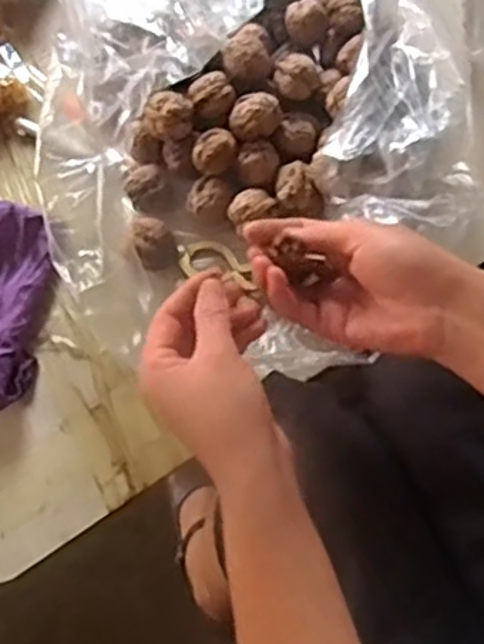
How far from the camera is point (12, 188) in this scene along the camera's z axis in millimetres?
708

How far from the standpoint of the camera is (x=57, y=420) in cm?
63.9

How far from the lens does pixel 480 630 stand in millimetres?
521

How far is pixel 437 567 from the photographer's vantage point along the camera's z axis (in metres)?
0.542

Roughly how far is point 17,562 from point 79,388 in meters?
0.133

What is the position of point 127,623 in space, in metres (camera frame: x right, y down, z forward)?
(-0.139, 0.369, 1.016)

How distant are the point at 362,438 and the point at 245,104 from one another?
0.267 meters

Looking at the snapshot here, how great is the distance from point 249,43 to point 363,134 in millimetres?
125

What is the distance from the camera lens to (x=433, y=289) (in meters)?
0.444

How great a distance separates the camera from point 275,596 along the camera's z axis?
413 millimetres

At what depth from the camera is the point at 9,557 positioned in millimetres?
610

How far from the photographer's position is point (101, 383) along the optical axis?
0.641m

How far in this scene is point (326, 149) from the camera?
0.589m

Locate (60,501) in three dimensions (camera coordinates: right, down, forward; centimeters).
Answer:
(-13.4, 13.3, 61.7)

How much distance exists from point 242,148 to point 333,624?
362 mm

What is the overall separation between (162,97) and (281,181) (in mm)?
111

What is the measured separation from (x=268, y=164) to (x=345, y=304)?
18.7cm

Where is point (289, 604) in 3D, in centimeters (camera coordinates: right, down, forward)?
(2.5, 14.2, 41.3)
